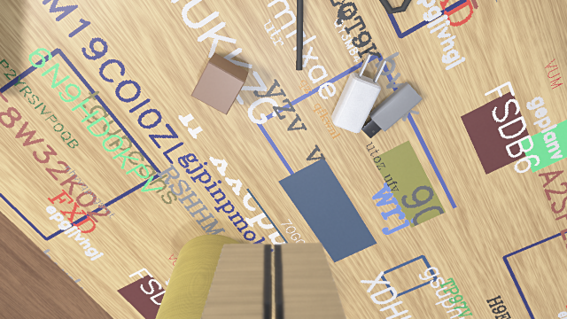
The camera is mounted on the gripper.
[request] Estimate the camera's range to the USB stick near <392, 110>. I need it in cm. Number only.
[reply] 33.3
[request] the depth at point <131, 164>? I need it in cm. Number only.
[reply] 36.7
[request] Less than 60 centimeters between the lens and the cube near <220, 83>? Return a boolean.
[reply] true
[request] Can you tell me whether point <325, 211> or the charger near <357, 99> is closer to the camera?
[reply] charger near <357, 99>
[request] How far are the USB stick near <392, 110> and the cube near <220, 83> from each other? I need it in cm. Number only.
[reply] 13.5
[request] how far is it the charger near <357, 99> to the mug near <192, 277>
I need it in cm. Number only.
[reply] 19.5
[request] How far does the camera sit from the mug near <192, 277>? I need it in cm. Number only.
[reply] 34.6
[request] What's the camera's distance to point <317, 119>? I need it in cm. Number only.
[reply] 34.7
